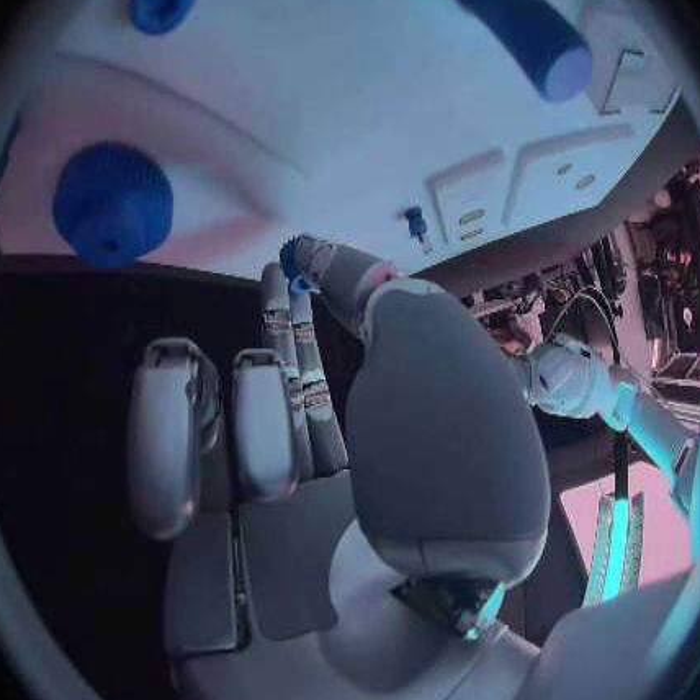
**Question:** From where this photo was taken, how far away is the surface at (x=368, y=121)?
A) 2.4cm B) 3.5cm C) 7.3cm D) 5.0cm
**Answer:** C) 7.3cm

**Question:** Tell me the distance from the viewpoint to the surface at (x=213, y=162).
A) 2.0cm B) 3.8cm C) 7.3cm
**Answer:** C) 7.3cm

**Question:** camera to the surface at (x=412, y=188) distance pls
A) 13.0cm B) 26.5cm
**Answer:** A) 13.0cm

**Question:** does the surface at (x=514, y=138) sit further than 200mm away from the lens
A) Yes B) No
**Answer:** B) No

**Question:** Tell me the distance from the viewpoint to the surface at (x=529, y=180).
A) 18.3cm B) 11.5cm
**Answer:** B) 11.5cm

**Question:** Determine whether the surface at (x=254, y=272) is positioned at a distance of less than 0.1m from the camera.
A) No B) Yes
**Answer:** A) No

